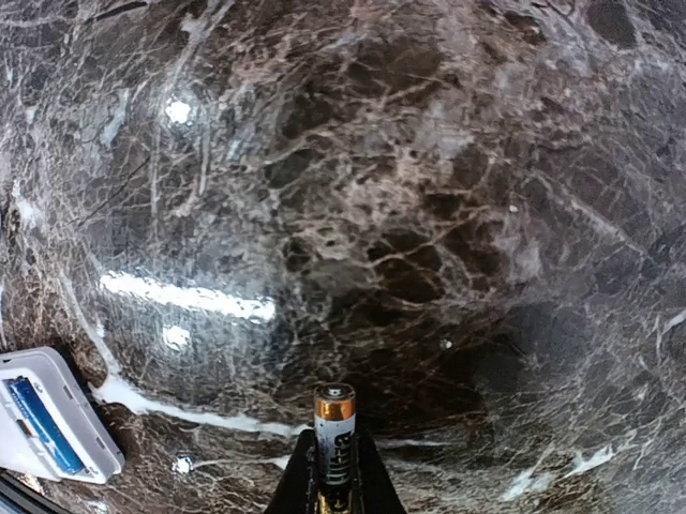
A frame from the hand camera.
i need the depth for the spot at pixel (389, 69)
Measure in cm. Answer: Approximately 7.1 cm
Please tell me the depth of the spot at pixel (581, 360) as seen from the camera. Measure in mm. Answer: Approximately 83 mm
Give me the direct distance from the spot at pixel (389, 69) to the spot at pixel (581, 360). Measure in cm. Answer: Approximately 9.0 cm
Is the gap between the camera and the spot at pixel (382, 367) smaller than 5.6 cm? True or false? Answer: False
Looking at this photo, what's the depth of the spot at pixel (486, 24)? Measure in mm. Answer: Approximately 66 mm
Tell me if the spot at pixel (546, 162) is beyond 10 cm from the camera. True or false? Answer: False
